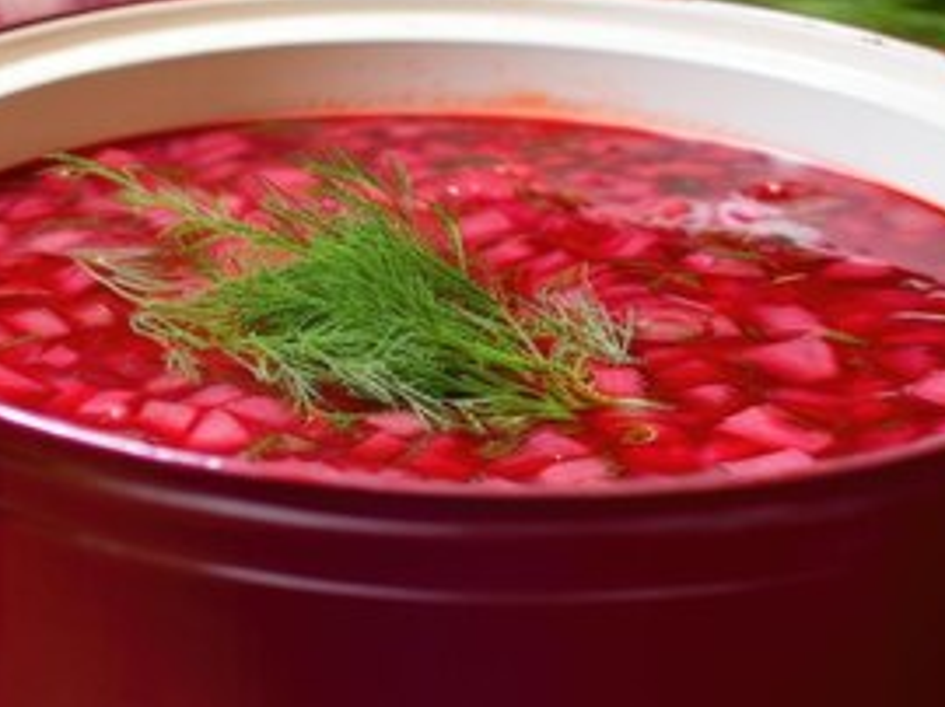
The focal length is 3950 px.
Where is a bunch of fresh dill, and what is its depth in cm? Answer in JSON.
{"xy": [351, 299], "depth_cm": 70.8}
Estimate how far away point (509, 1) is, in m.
0.824
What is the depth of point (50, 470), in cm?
61.8
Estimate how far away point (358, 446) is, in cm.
67.6
